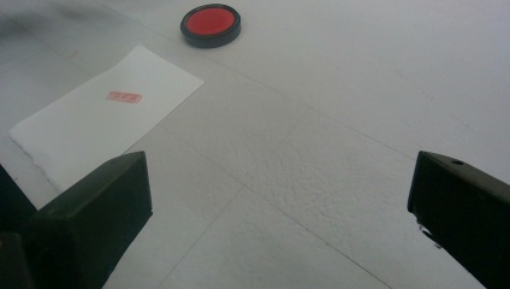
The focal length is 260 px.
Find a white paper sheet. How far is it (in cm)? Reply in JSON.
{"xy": [83, 130], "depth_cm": 23.3}
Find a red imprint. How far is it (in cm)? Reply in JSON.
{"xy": [128, 98], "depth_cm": 25.2}
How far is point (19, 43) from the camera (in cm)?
31.2
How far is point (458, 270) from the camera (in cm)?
15.6
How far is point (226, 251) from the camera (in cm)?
17.1
